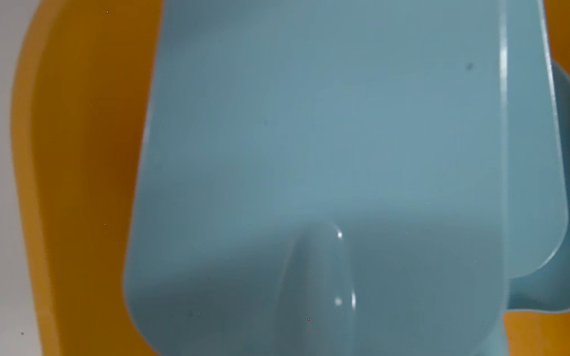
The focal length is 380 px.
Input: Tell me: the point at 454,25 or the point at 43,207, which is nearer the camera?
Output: the point at 454,25
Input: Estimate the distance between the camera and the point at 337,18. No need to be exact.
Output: 8 centimeters
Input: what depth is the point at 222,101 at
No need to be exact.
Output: 8 centimeters
